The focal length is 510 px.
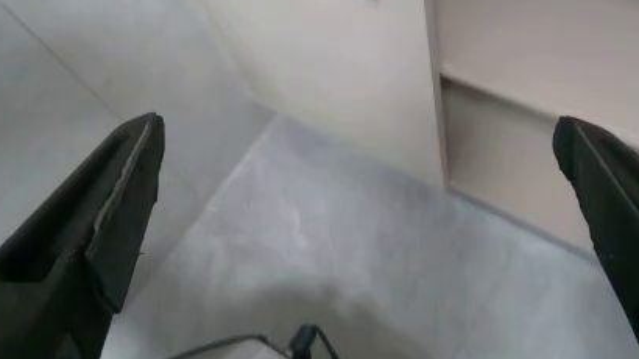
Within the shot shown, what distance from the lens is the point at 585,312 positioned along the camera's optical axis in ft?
2.498

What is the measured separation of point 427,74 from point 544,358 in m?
0.465

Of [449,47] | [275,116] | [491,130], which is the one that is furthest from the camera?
[275,116]

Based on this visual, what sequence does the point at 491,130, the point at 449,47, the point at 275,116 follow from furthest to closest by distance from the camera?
the point at 275,116 → the point at 491,130 → the point at 449,47

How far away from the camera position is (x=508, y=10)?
568 mm

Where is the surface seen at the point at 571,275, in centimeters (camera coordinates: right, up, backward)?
(38.2, -14.5, -78.8)

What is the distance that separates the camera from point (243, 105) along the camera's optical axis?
99.4cm

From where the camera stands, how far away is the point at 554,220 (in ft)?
2.337

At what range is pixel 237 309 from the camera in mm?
908

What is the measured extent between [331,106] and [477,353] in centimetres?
42.7

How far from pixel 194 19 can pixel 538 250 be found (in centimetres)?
66.0

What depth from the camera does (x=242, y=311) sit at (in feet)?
2.965

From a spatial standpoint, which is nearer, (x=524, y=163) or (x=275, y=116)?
(x=524, y=163)

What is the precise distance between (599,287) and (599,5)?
0.435 metres

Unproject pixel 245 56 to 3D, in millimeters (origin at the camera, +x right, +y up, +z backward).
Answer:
(-122, 202, -836)

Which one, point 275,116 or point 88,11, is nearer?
point 88,11

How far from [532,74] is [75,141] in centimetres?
63.2

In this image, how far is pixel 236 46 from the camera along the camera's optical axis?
0.818 metres

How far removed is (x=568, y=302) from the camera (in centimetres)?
77.4

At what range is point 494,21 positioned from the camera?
56.7 centimetres

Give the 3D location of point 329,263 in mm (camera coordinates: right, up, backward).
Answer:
(17, -142, -900)

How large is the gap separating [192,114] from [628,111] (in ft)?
2.195

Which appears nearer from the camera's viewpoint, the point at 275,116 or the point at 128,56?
the point at 128,56
